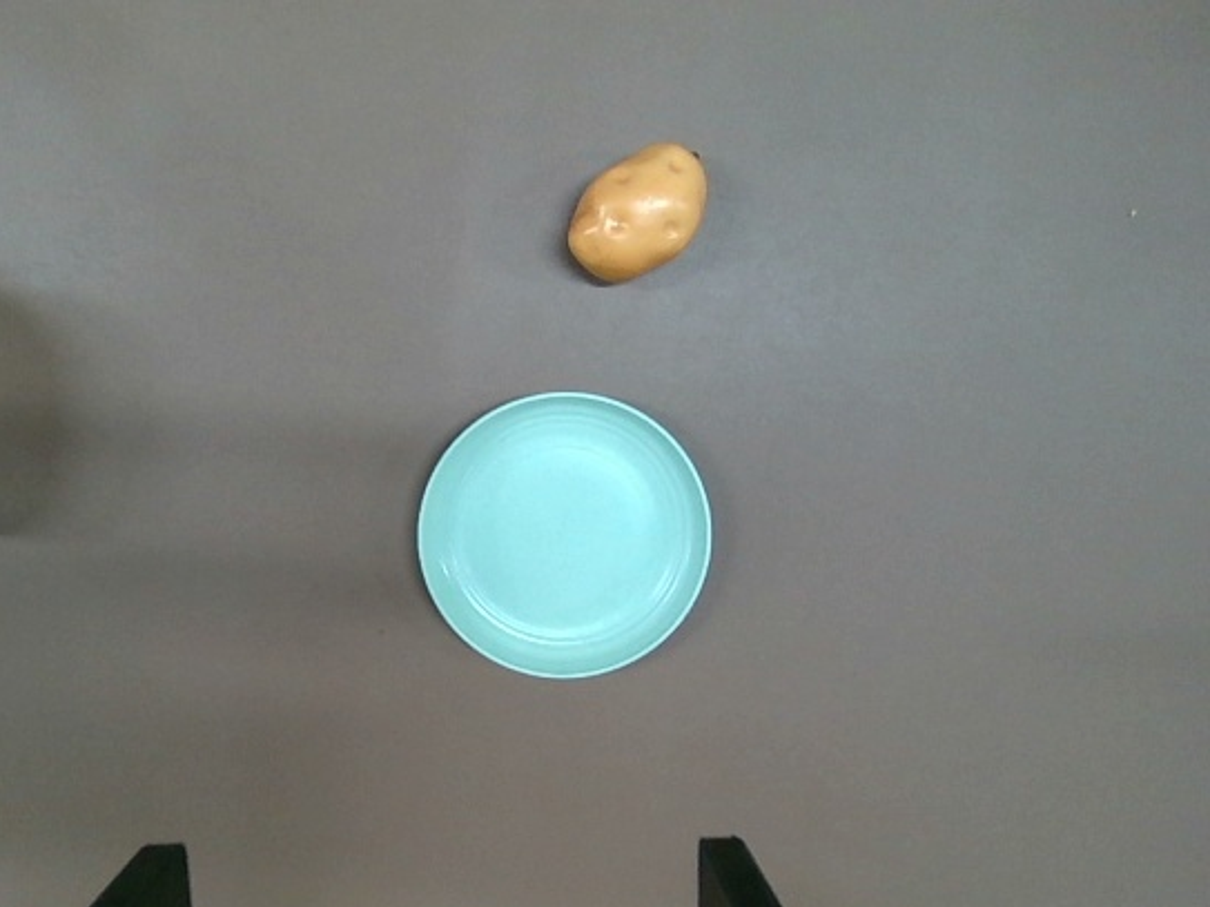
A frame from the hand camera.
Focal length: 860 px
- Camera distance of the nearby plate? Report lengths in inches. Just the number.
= 23.3
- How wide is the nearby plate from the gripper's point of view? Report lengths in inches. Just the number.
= 7.8
